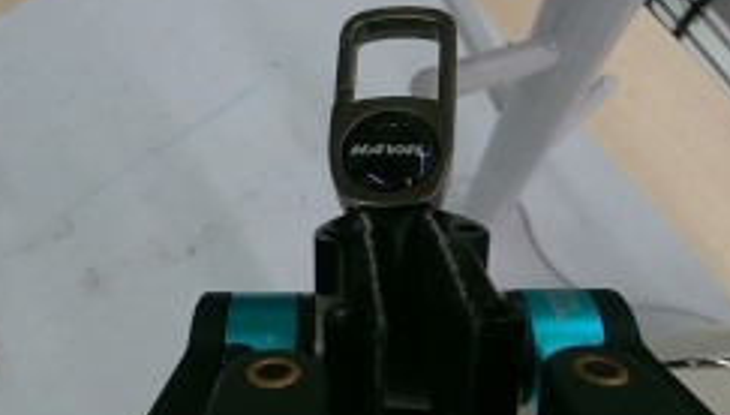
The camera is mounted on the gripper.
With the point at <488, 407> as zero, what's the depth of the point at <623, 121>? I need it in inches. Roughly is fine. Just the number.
11
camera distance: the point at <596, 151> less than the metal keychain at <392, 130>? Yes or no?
No.
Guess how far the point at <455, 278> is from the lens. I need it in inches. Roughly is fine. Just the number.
3
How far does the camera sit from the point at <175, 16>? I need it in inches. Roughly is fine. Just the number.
15
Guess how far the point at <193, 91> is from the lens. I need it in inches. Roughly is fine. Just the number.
15
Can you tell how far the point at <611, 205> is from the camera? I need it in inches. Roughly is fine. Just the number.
13
